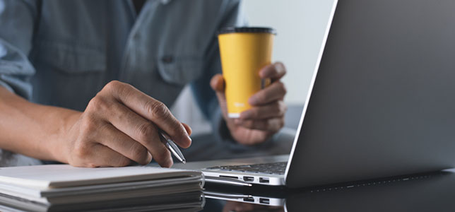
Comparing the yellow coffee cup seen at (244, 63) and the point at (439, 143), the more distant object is the yellow coffee cup seen at (244, 63).
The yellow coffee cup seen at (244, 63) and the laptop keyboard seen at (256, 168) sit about 0.28 m from each other.
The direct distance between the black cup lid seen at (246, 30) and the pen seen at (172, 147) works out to 0.32 m.
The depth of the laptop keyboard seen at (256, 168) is 0.78 m.
